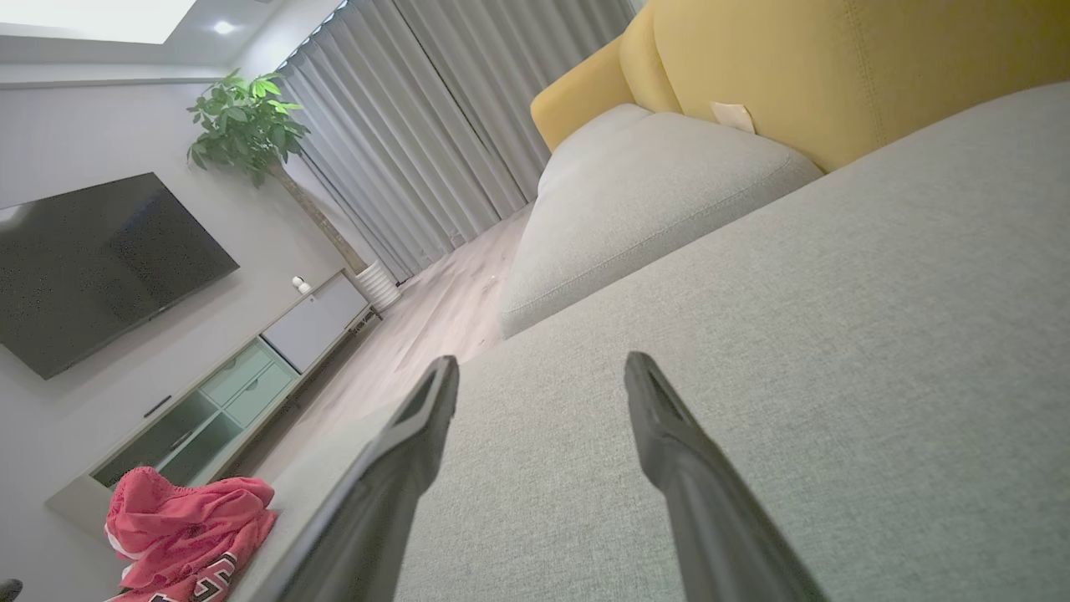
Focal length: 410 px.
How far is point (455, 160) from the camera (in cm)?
368.5
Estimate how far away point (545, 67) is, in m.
3.27
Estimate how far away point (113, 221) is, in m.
2.10
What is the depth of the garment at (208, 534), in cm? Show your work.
True size: about 15.8 cm
Endpoints: (106, 534), (267, 534)
Size in the image = 267 - 106 = 161 px
Distance = focal length * true size / size in the image = 410 * 15.8 / 161 = 40.2 cm
